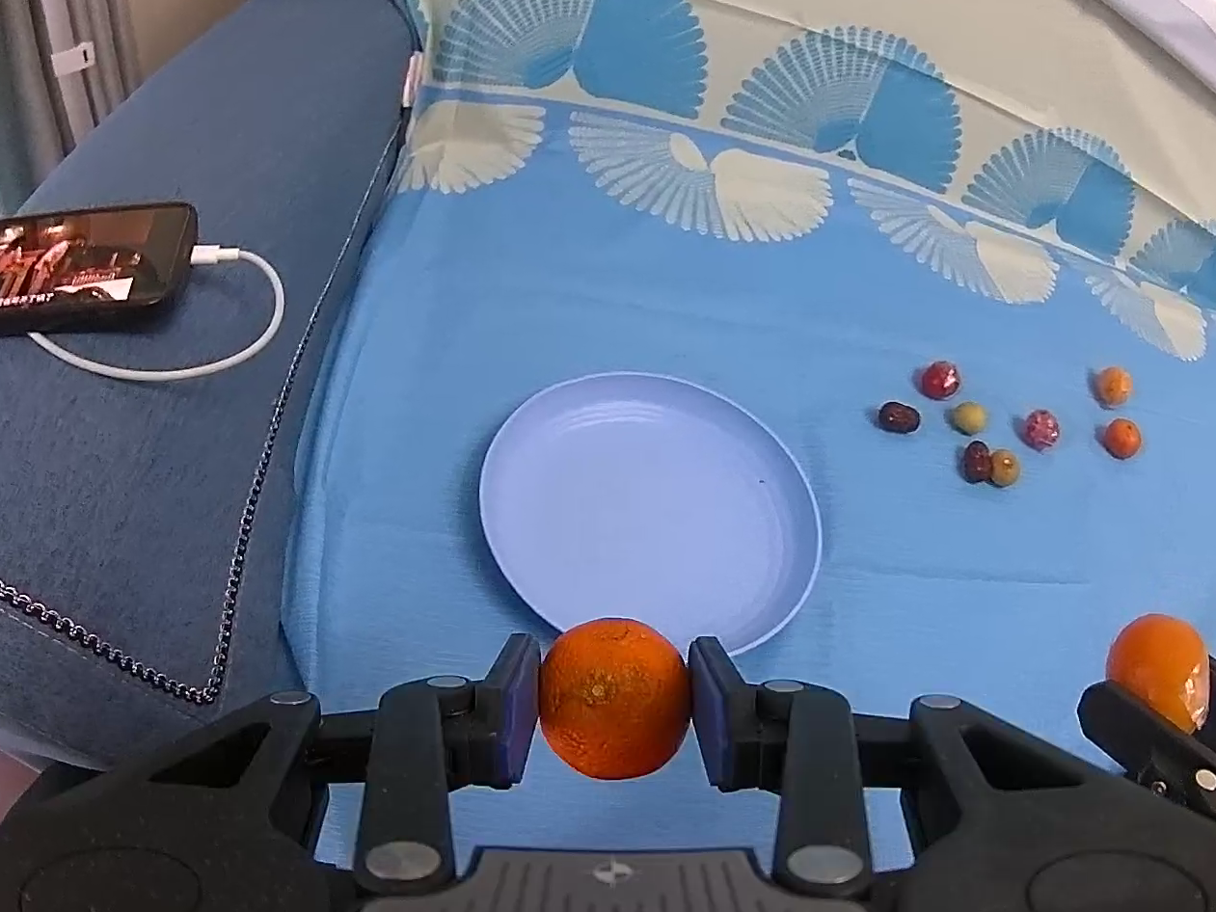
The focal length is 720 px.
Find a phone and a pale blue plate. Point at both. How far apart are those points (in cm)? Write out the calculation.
Phone: at (95, 267), depth: about 24.3 cm
Pale blue plate: at (641, 497), depth: about 42.8 cm
Offset in the image plane: about 26.4 cm
Depth offset = 42.8 - 24.3 = 18.5 cm
Straight-line distance = sqrt(offset in the image plane^2 + depth offset^2) = sqrt(26.4^2 + 18.5^2) = 32.2 cm
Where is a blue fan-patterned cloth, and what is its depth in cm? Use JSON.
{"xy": [551, 241], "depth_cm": 57.0}
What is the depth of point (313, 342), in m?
0.42
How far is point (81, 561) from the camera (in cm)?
20.8
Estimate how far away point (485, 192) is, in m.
0.60
